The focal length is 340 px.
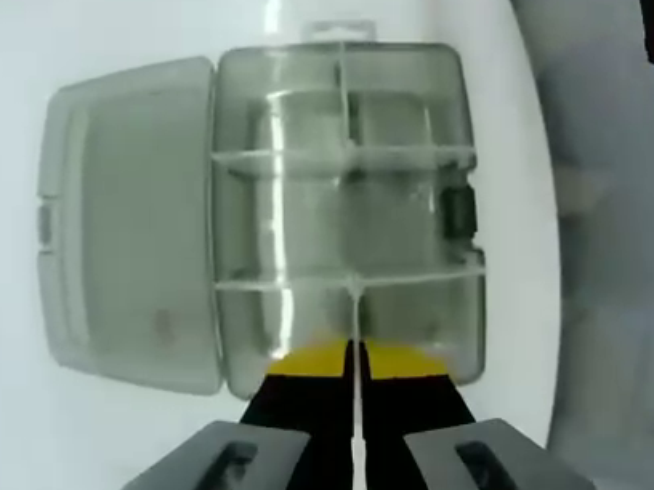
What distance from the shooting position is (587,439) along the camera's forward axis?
166mm

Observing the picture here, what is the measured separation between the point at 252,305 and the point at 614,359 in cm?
24.4

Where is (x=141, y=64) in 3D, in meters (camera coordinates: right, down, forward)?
(-0.131, -0.117, 0.185)

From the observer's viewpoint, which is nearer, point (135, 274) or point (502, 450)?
point (502, 450)

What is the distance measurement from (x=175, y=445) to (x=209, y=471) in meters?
0.189

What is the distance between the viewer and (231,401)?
0.188 meters

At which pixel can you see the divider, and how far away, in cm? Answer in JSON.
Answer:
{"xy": [351, 290], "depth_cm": 18.5}

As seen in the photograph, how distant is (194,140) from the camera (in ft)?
0.553

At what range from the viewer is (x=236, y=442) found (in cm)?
6.1

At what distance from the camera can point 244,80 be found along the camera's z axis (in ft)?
0.509

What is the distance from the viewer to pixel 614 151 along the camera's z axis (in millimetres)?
168

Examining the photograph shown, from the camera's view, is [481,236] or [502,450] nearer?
[502,450]

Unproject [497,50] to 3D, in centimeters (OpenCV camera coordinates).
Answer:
(11.7, -13.0, 18.4)

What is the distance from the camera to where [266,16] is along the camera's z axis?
18.3 centimetres

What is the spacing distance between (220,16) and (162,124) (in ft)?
0.288

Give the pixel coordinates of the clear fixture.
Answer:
[343,215]

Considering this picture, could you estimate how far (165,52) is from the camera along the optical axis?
184mm

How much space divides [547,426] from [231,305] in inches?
9.27

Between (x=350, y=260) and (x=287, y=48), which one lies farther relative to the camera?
(x=350, y=260)
